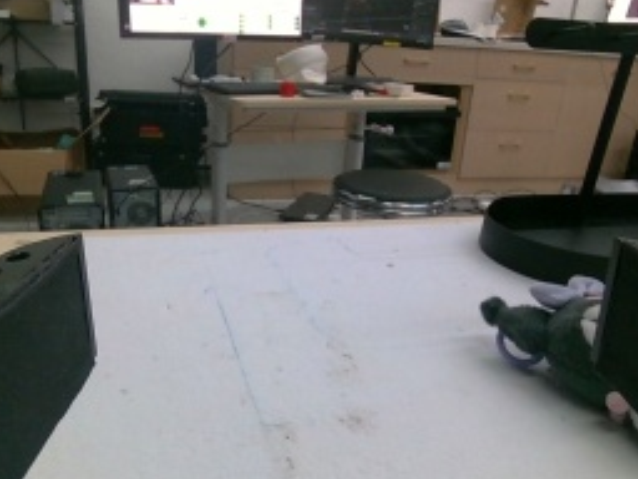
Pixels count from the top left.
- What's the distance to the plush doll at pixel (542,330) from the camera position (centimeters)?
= 29.3
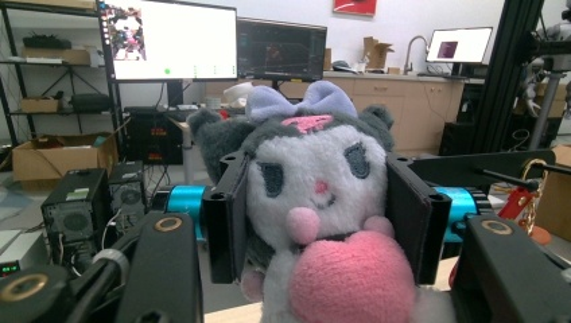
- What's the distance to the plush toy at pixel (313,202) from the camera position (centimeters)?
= 7.3
